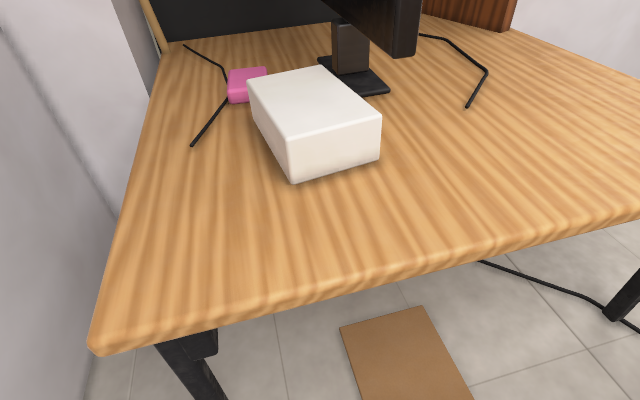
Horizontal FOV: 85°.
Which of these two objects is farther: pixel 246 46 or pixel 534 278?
pixel 246 46

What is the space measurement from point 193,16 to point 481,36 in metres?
1.261

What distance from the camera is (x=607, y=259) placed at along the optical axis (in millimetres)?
1442

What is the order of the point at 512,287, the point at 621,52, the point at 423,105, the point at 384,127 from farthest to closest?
the point at 621,52, the point at 512,287, the point at 423,105, the point at 384,127

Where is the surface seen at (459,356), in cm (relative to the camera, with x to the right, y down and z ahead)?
(47.1, 52.8, 117.6)

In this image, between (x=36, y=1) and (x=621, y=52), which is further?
(x=621, y=52)

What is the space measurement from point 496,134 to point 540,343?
2.607 ft

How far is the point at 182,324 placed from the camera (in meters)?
0.533

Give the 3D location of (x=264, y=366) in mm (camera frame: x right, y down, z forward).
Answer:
(-189, 566, 1184)

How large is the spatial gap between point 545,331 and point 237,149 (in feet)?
3.977

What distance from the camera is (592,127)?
2.874 ft

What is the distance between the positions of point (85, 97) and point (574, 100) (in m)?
1.634

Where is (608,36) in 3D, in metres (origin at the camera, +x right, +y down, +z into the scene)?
(1.433, -0.812, 1.731)

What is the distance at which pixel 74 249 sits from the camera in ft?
4.156

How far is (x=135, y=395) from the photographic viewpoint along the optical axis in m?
1.135

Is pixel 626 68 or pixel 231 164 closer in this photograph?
pixel 231 164

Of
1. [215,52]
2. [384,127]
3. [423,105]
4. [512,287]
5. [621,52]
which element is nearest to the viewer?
[384,127]

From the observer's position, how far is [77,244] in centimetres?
129.3

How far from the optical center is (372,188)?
2.429 ft

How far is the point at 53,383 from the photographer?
1.016 metres

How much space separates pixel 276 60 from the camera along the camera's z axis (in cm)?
135.3

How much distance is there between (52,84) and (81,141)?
235 mm

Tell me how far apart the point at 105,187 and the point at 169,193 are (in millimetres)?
1015
